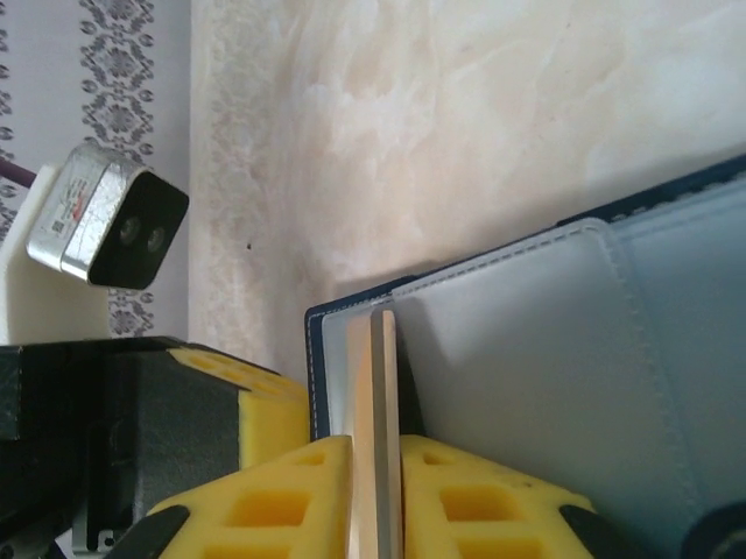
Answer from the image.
Input: Report the distance the credit card at [384, 373] lies ahead of the fingertips along the gripper's heading.
Output: 0.7 centimeters
Input: How should I move — left/right, up/down — so the gripper aims at the credit card at [384, 373]?
Output: 0.2 centimeters to the right and 1.6 centimeters up
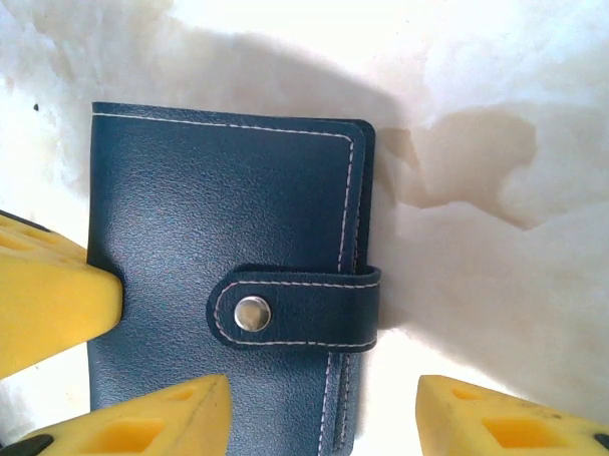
Input: Report the distance the card holder at [222, 231] lies ahead of the fingertips along the gripper's heading.
Output: 3.0 centimeters
Input: How should I move — left/right, up/down — so the gripper aims at the card holder at [222, 231]?
Output: 2.8 centimeters to the left and 2.9 centimeters up
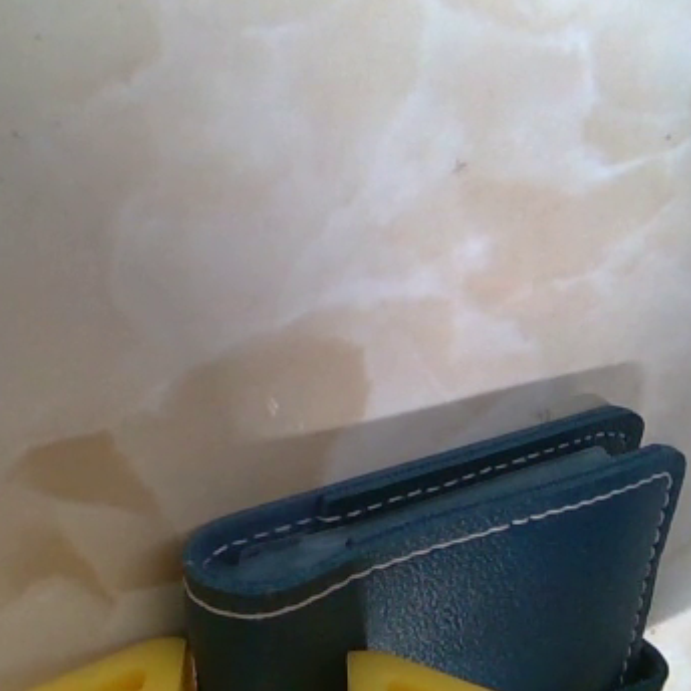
Input: Report the distance the leather at [497, 593] lies ahead of the fingertips along the gripper's heading.
Output: 0.8 centimeters
Input: How should I move — left/right, up/down — so the gripper aims at the leather at [497, 593]?
Output: 2.8 centimeters to the right and 0.7 centimeters up
